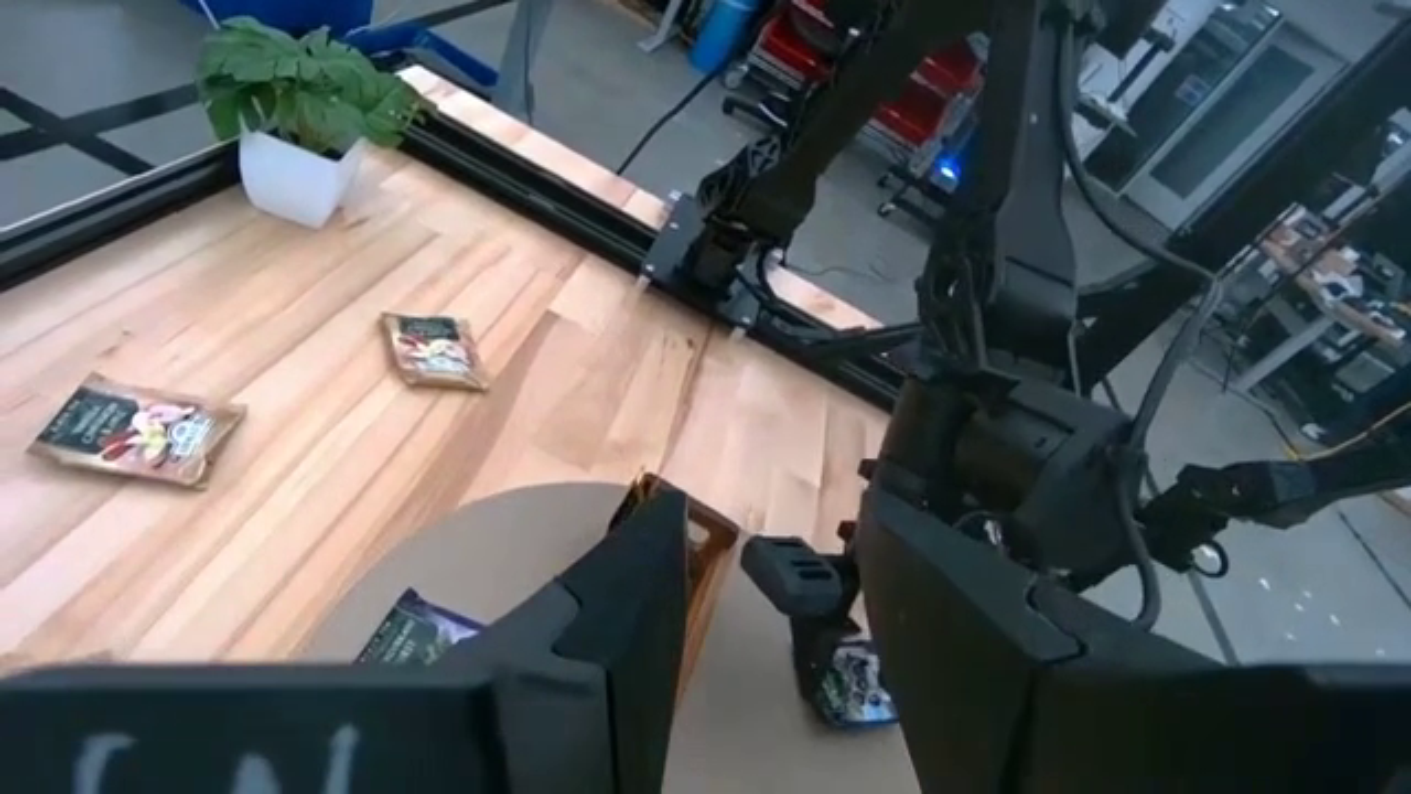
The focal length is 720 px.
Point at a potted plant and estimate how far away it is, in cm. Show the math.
Pixel: (296, 91)
Opposite edges: (241, 172), (339, 42)
Size in pixels = √((339 - 241)² + (172 - 42)²) = 163 px
Actual size ≈ 11.7 cm
Depth = focal length × actual size / size in pixels = 720 × 11.7 / 163 = 51.7 cm
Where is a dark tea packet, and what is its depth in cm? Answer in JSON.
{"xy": [419, 631], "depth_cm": 37.1}
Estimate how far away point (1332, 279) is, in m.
4.180
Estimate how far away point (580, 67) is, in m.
3.331
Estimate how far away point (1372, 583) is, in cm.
337.2
